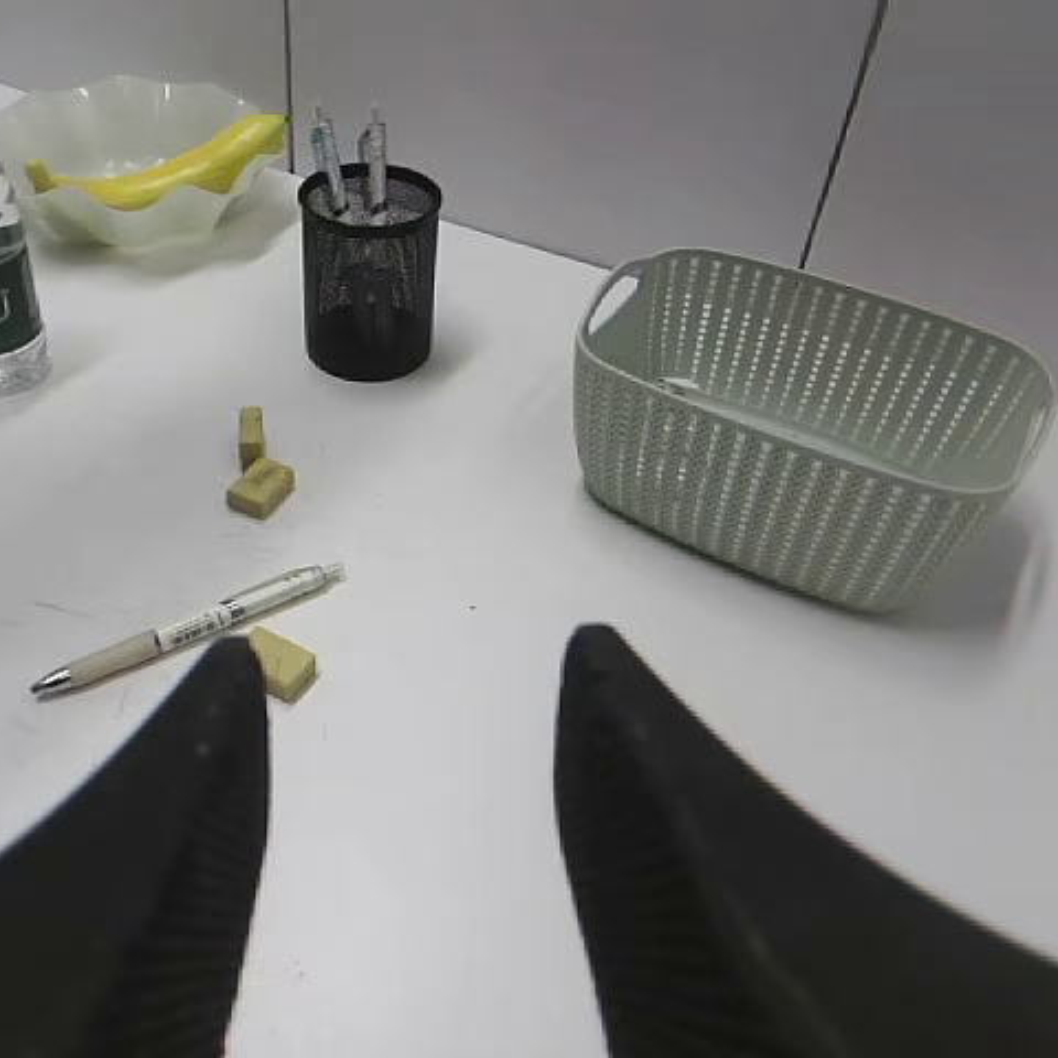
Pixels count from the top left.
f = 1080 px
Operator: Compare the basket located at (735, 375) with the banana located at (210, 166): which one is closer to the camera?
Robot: basket
